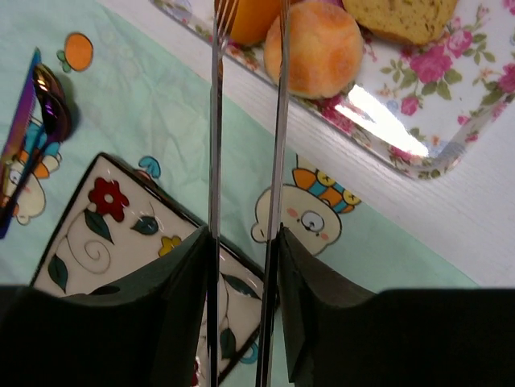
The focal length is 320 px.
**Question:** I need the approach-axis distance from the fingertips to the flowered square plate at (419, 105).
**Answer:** Approx. 11.7cm.

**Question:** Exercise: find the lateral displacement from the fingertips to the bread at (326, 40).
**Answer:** Right by 5.0cm.

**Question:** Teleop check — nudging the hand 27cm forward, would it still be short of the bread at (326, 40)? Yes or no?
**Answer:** No.

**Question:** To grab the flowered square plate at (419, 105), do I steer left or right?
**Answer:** Right.

